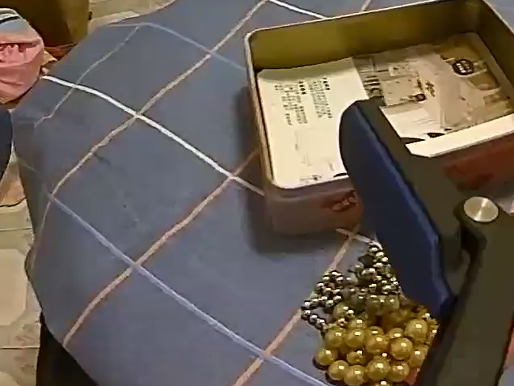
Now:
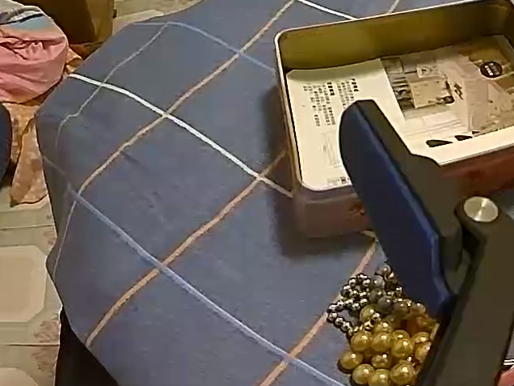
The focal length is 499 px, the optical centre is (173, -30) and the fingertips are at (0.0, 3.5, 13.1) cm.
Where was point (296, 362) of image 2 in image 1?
[271, 359]
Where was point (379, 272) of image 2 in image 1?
[352, 269]
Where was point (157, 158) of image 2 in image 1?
[130, 158]
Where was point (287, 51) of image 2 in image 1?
[258, 50]
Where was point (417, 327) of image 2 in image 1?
[392, 323]
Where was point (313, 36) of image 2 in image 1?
[284, 36]
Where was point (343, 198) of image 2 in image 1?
[314, 196]
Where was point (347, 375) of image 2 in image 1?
[323, 372]
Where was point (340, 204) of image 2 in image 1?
[312, 201]
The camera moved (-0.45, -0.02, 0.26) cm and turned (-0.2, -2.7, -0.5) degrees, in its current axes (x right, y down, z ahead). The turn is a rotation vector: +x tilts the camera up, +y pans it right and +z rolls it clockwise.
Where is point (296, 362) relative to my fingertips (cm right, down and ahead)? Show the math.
Same point in image 1: (271, 359)
Lens distortion: too large to triangulate
Depth by eye ≈ 18.1 cm
Right of the camera ≈ 6.0 cm
Down from the camera ≈ 19.0 cm
From the fingertips = (right, down, depth) − fingertips = (6.0, 19.0, 18.1) − (0.0, 3.5, 13.1) = (6.0, 15.5, 5.0) cm
Would the fingertips close on that exact spot? no
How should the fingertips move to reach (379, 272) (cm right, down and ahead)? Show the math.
Same point in image 1: (352, 269)
Lens distortion: too large to triangulate
Depth by eye ≈ 22.1 cm
Right of the camera ≈ 11.4 cm
Down from the camera ≈ 16.6 cm
From the fingertips = (right, down, depth) − fingertips = (11.4, 16.6, 22.1) − (0.0, 3.5, 13.1) = (11.4, 13.1, 9.0) cm
Would the fingertips close on that exact spot? no
